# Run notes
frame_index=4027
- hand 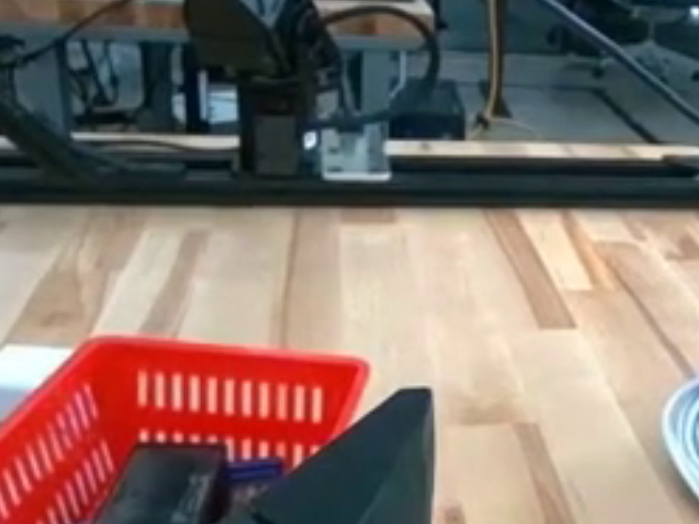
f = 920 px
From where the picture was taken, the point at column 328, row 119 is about 740 mm away.
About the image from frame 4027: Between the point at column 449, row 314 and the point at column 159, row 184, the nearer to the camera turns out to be the point at column 449, row 314.
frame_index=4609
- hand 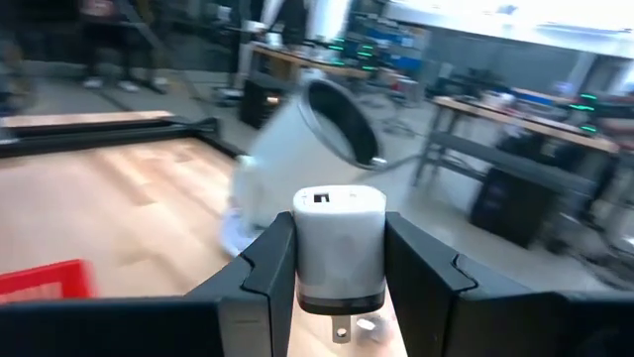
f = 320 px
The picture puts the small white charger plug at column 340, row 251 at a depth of 96 mm.
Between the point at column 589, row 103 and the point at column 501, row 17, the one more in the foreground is the point at column 589, row 103.
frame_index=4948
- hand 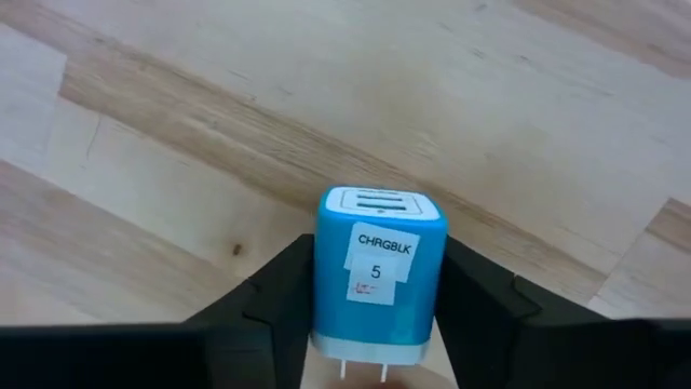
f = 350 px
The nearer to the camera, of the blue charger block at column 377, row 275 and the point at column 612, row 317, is the blue charger block at column 377, row 275.
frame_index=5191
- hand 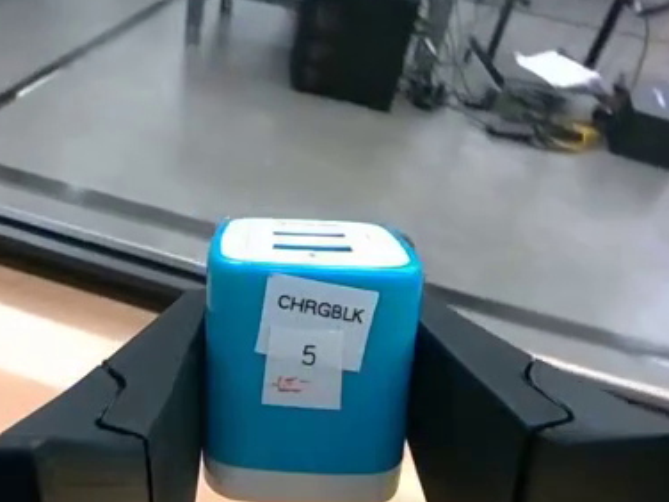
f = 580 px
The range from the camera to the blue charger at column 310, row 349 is 87 mm.
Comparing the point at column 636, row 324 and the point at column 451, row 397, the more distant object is the point at column 636, row 324.
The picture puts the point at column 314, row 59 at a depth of 2493 mm.
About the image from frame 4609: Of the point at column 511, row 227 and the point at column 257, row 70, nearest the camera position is the point at column 511, row 227.
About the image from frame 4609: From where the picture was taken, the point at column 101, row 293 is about 281 mm away.
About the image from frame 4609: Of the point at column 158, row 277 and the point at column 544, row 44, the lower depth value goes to the point at column 158, row 277.
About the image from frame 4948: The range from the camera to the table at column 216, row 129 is 112 mm.
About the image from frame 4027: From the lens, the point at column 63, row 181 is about 700 mm away.
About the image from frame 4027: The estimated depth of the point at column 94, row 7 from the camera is 1655 mm.
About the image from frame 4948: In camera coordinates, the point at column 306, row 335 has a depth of 88 mm.
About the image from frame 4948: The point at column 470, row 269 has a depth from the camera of 78 mm.
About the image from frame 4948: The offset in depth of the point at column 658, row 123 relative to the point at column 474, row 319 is 25 mm.
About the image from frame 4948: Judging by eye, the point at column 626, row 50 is 95 mm from the camera.
